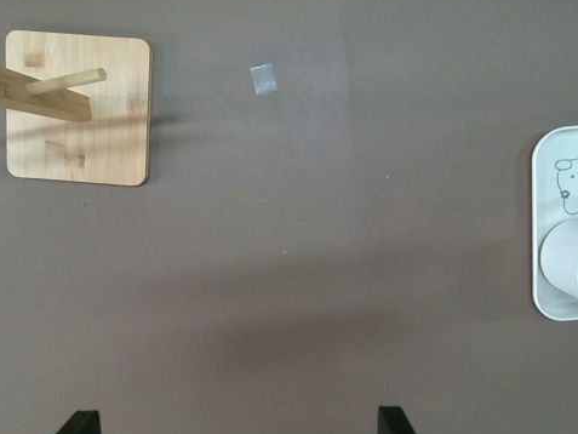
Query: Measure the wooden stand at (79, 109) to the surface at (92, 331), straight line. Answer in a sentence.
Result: The distance from the wooden stand at (79, 109) to the surface at (92, 331) is 0.260 meters.
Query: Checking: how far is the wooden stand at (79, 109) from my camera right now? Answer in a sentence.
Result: From the viewpoint of this photo, the wooden stand at (79, 109) is 0.492 meters away.
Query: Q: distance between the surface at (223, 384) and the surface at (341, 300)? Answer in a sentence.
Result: The Euclidean distance from the surface at (223, 384) to the surface at (341, 300) measures 0.177 meters.
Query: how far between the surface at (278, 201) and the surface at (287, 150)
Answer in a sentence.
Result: A straight line from the surface at (278, 201) to the surface at (287, 150) would be 0.058 meters long.
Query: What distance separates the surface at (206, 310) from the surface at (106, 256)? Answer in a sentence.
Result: Taking depth into account, the surface at (206, 310) and the surface at (106, 256) are 0.135 meters apart.
